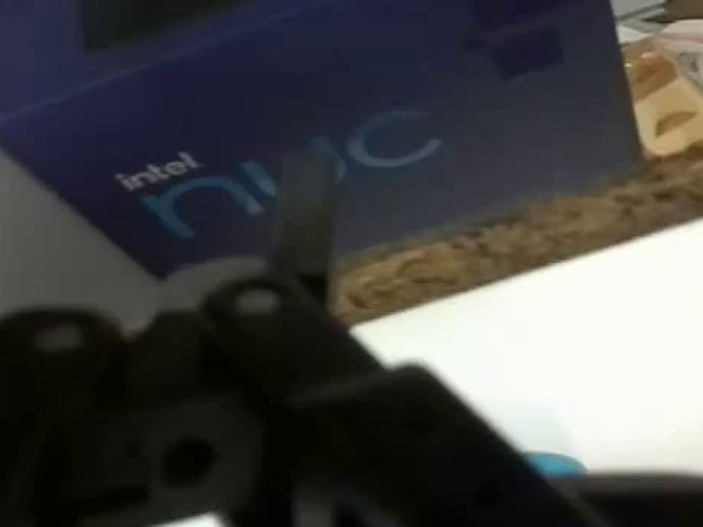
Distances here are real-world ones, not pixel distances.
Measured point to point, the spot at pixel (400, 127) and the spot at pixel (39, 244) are 0.108 metres apart.
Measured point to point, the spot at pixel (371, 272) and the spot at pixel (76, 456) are 0.081 metres apart.
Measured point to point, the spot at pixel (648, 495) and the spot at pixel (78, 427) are 0.051 metres apart.
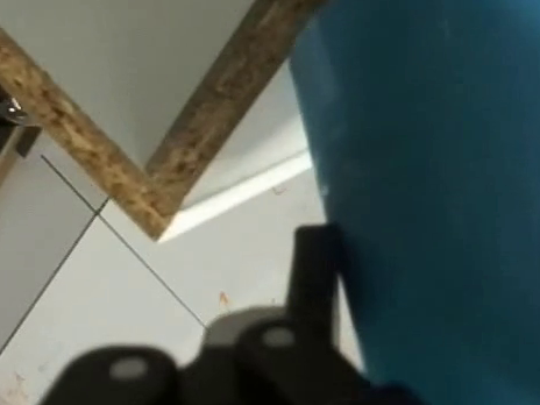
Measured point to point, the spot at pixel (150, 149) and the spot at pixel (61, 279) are 1.732 metres apart.
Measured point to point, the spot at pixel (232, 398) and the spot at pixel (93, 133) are 0.117 metres apart.
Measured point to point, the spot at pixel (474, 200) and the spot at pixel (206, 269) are 1.540 metres apart.
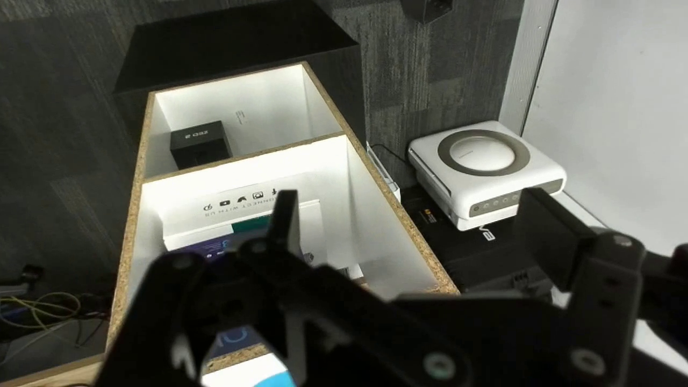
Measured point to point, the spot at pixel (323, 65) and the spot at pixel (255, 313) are 0.877 metres apart.
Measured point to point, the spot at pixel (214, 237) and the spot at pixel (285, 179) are 0.143 metres apart.
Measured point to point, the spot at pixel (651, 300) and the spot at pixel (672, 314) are 0.006 metres apart.
